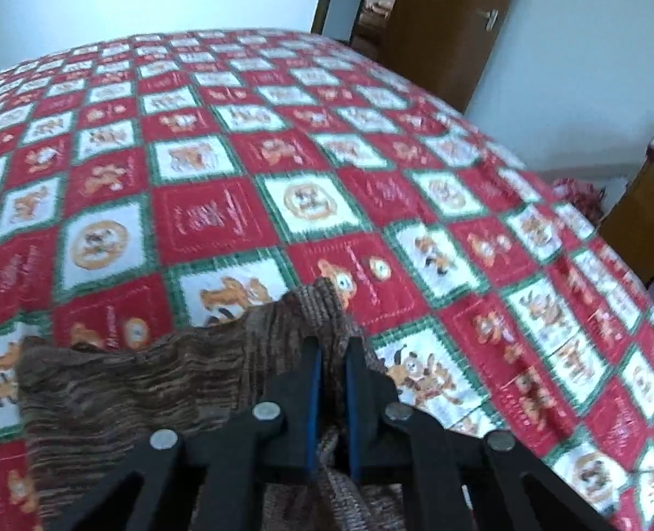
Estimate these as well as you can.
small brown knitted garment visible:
true
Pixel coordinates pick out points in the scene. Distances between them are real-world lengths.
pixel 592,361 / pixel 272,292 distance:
32.4 centimeters
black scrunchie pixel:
not in view
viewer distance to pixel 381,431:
7.2 centimeters
